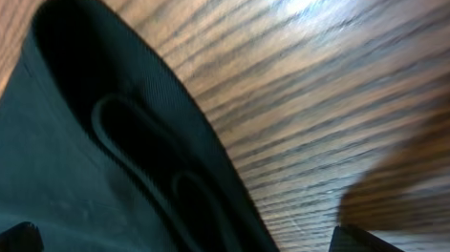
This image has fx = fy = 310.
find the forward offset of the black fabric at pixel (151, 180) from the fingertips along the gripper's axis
Estimated 3.0 centimeters.
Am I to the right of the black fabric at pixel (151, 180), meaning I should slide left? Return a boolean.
True
